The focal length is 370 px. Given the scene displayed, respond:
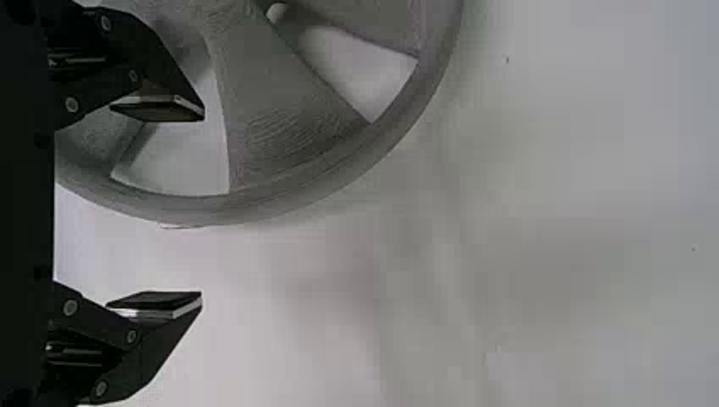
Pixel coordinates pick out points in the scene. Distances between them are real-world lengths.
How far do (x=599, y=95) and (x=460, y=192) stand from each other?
105mm

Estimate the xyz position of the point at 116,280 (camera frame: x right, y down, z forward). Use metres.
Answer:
(-0.157, 0.047, 0.232)

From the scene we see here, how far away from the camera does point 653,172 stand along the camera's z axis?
22.1 cm

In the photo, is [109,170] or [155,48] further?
[109,170]

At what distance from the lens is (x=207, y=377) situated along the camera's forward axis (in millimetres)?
226

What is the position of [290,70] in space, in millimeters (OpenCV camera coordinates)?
(-40, -77, 206)

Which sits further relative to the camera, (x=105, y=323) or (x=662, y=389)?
(x=662, y=389)

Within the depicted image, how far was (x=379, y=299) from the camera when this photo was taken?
0.224 meters

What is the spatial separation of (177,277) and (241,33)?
152mm

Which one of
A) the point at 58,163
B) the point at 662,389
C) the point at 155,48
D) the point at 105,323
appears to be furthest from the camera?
the point at 662,389

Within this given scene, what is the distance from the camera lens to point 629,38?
22.6cm

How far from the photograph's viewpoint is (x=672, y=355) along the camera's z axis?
0.215 metres

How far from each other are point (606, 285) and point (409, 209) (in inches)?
4.99

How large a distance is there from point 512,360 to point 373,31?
21.5 cm

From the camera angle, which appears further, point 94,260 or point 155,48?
point 94,260

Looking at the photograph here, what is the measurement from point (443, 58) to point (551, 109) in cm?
8.4

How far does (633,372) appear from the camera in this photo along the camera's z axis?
21.5cm

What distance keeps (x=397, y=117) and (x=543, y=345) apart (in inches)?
6.30

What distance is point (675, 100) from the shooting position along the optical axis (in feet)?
0.729

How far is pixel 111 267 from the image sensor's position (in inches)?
9.14

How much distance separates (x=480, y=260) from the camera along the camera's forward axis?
222 mm

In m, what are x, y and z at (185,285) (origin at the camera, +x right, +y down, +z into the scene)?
(-0.111, 0.050, 0.229)

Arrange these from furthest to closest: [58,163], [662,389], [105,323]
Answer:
1. [662,389]
2. [58,163]
3. [105,323]
